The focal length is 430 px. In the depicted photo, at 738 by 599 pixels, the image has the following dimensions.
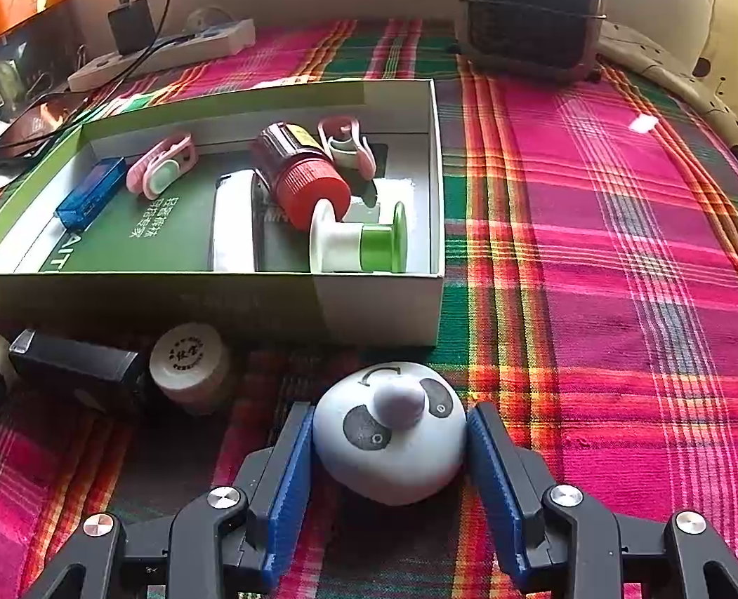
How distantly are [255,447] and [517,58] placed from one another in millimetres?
326

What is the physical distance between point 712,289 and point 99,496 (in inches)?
10.29

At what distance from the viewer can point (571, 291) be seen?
0.515 ft

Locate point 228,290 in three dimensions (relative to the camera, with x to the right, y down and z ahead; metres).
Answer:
(-0.044, -0.003, 0.130)

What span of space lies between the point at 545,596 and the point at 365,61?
15.15 inches

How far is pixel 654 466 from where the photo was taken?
0.354 ft

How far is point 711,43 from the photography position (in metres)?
0.304

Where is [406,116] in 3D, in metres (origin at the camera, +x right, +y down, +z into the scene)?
(0.020, -0.102, 0.226)

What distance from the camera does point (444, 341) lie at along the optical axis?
0.147 m

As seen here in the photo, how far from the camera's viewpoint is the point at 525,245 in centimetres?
17.4

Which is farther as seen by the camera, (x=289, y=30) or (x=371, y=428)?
(x=289, y=30)

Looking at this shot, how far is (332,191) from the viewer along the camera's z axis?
0.167m

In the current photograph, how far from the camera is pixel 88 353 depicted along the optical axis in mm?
123

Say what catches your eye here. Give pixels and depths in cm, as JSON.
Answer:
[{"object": "small round cream tin", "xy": [190, 365], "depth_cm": 12.5}, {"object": "panda-faced dome", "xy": [392, 432], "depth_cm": 10.4}]

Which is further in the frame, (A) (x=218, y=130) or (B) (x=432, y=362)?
(A) (x=218, y=130)

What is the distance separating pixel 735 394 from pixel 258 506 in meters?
0.167

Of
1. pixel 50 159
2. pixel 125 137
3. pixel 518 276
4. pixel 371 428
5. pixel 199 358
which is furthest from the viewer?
pixel 125 137

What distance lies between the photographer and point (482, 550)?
0.332 ft
